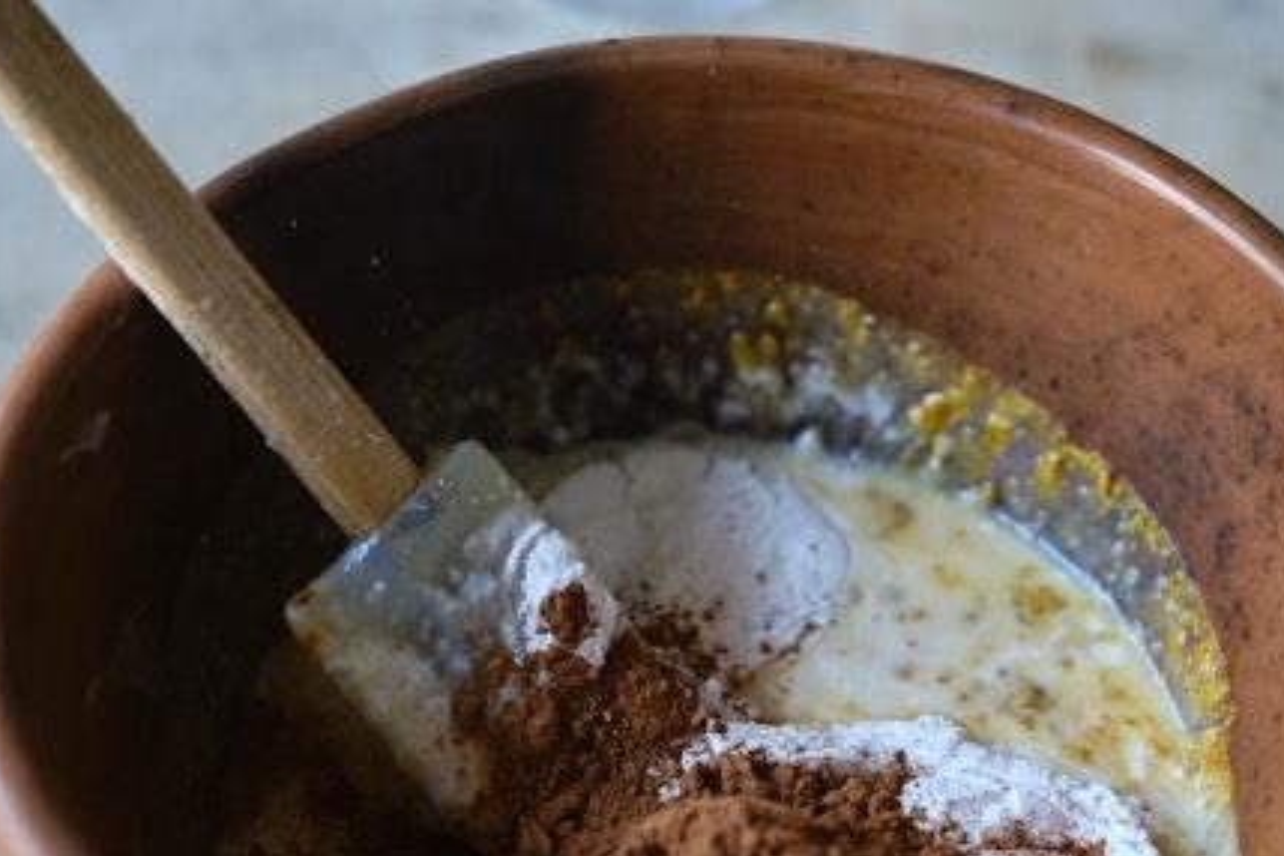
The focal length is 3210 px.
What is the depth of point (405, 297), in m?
0.558
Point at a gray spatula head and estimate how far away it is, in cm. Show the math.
Pixel: (444, 612)
Opposite edges: (378, 734), (513, 480)
Span in the image = √((513 − 378)² + (734 − 480)²) = 288 px
Physical span ≈ 4.7 cm
Depth = focal length × physical span ÷ span in the image = 3210 × 4.7 ÷ 288 = 52.4 cm
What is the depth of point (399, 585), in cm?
52.4
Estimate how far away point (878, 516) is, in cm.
58.3
